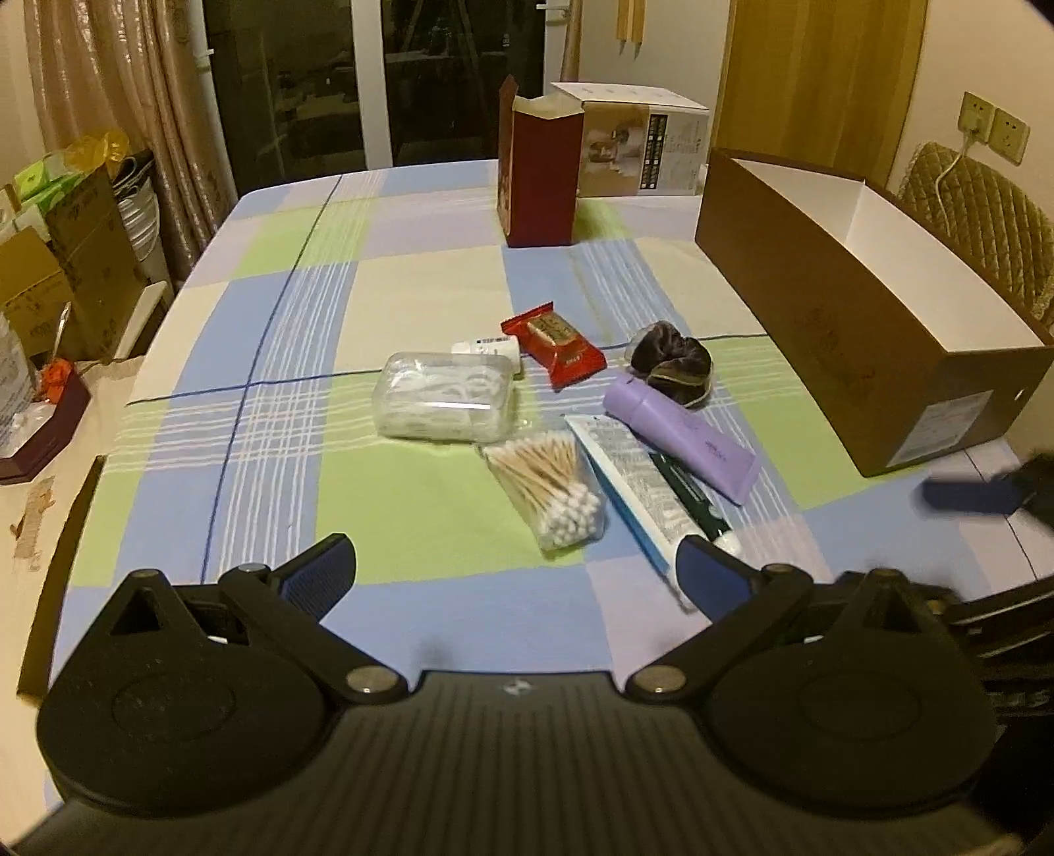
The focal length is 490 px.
Would you be wrong to say the open brown box at (x=856, y=317) is in neither the centre nor the right of the picture? -> yes
In image terms, which way, left or right, should the gripper shift to go from the small white bottle at (x=483, y=346) over to the dark scrunchie? -> right
Suppose a gust pushed the small white bottle at (x=483, y=346) rightward in the camera's view. Would that bring it nearer to the dark scrunchie side to side? -> yes
